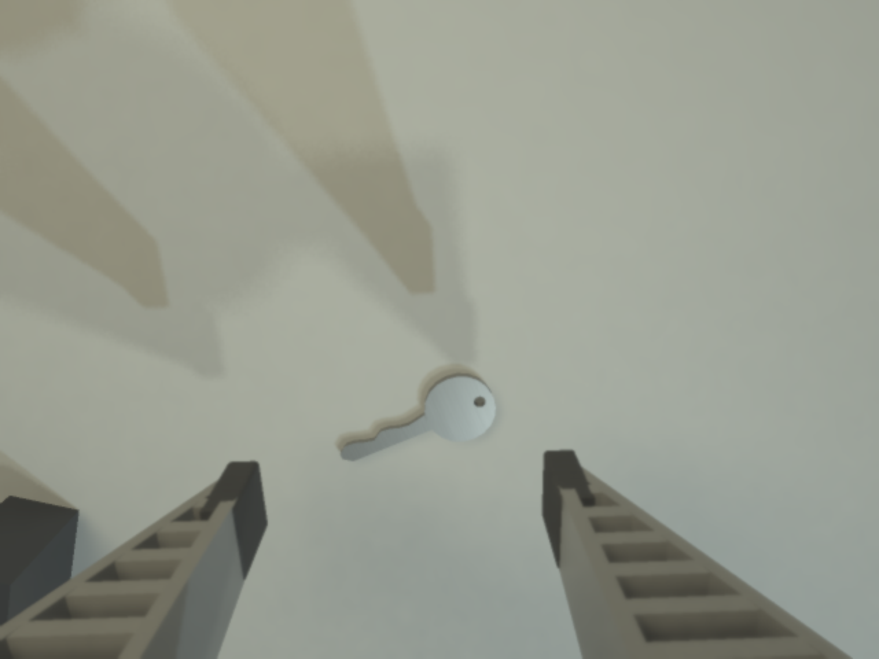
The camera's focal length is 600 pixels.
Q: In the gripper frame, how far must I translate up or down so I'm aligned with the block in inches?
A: Down by 1.5 inches.
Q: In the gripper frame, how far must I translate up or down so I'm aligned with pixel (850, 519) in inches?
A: Down by 1.9 inches.
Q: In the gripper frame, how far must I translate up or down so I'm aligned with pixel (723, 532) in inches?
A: Down by 2.1 inches.
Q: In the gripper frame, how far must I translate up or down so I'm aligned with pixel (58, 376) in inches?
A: Up by 0.5 inches.
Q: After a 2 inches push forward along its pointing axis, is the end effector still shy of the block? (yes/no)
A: No.
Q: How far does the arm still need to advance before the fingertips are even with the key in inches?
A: 1.8 inches.
